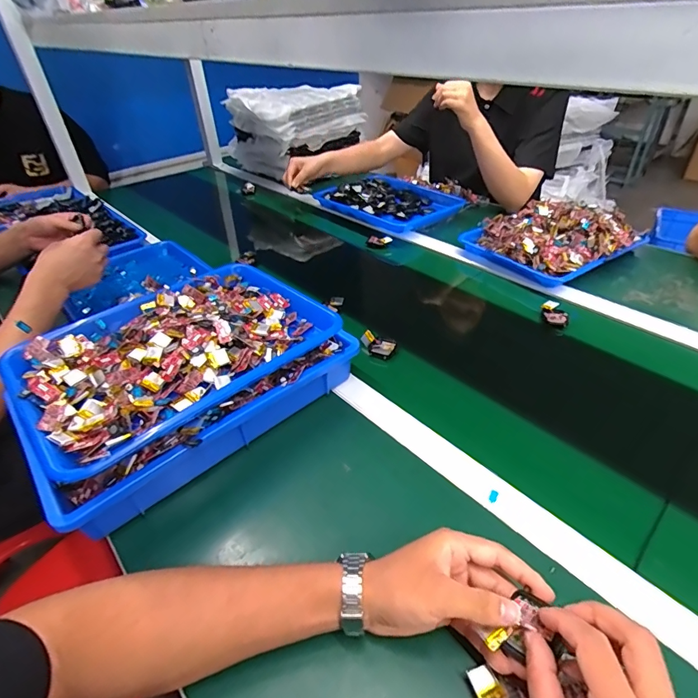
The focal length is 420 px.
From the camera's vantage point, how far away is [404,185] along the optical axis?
1.132 meters

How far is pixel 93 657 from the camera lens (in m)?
0.291

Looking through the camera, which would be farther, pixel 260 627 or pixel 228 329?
pixel 228 329

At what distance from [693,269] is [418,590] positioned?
2.675 ft

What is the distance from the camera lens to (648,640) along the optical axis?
9.76 inches

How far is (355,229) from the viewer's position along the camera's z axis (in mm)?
1143

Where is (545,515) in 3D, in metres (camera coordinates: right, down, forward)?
(0.195, 0.165, 0.417)

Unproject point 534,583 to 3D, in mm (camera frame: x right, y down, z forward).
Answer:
(136, 172, 308)

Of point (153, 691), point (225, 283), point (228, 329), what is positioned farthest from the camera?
point (225, 283)

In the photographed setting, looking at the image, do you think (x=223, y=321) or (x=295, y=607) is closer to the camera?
(x=295, y=607)

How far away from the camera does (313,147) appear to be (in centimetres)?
114.0

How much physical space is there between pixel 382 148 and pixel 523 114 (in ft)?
1.170

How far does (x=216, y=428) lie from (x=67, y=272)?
391mm

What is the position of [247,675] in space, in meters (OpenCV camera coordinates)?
(-0.079, 0.253, 0.326)

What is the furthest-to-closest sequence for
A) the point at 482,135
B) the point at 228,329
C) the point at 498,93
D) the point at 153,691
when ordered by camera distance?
the point at 498,93, the point at 482,135, the point at 228,329, the point at 153,691

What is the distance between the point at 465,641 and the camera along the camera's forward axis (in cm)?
33.3

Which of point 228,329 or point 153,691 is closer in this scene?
point 153,691

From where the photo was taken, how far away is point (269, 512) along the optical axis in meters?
0.454

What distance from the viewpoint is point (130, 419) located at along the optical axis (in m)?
0.411

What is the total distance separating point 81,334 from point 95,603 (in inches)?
12.59

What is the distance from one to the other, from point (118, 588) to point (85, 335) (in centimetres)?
31.0

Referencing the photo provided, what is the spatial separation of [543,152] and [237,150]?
0.840 meters

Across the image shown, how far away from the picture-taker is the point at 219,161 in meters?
1.426
